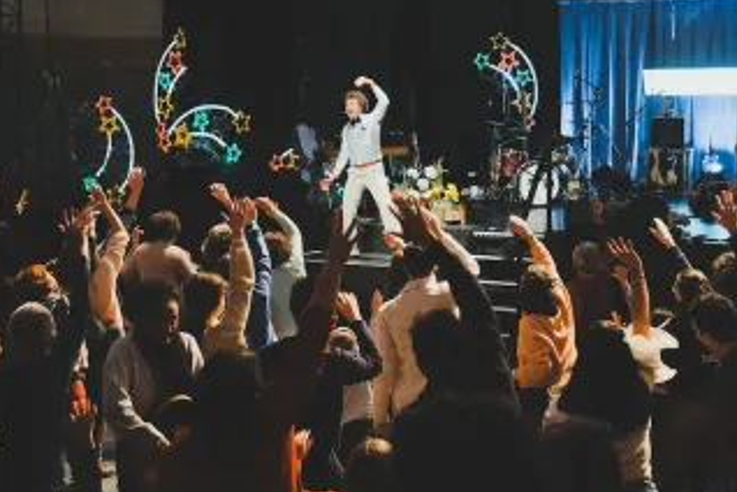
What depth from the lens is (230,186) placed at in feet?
49.0

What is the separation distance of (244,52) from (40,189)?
310 centimetres

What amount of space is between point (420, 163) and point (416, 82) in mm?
1544

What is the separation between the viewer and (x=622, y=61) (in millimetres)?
18263

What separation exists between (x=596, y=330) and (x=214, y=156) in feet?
38.5

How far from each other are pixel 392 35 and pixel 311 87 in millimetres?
1326

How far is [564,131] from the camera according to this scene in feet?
59.7

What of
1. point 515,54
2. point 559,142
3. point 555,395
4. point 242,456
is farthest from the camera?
point 515,54

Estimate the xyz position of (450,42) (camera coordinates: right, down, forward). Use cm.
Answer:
(104, -257, 1647)

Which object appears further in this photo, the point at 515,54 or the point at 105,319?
the point at 515,54

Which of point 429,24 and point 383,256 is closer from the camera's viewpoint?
point 383,256

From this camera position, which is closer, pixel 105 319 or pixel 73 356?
pixel 73 356

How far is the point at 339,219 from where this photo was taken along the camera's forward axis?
3.73m

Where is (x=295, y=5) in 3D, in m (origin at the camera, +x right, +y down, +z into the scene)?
(-0.88, -2.90, 15.61)

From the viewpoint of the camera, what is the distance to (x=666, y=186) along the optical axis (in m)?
16.5

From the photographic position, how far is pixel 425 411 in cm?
177

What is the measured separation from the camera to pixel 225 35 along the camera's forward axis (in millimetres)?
15715

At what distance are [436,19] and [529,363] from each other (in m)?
11.9

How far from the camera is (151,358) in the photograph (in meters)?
4.21

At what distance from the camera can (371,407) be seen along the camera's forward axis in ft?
16.2

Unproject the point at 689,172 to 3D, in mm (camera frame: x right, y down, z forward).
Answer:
(4215, -972, 17285)

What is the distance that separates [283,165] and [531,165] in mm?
2845

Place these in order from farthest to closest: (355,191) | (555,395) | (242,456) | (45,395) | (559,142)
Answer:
1. (559,142)
2. (355,191)
3. (555,395)
4. (45,395)
5. (242,456)
